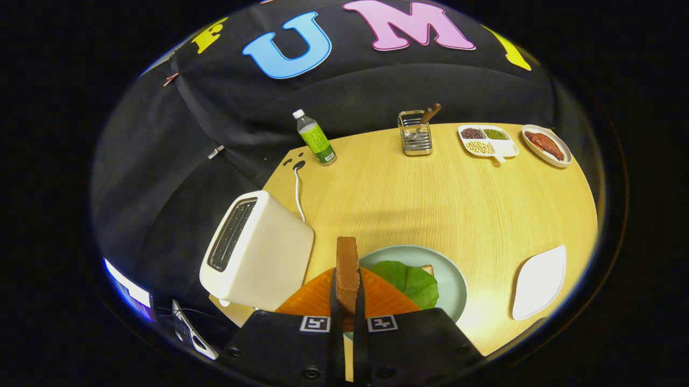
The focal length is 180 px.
Input: Quick one: depth of the surface at 344,75 in cm? Tell me briefly.
Output: About 44.6 cm from the camera.
Input: I'd like the distance from the camera to the surface at 388,311. (Unit: cm) Answer in a sentence.
Output: The depth is 7.6 cm.
Input: Along the viewing direction, how far away is the surface at 321,185 in cm? Answer in a sentence.
Output: It's about 48.3 cm away.
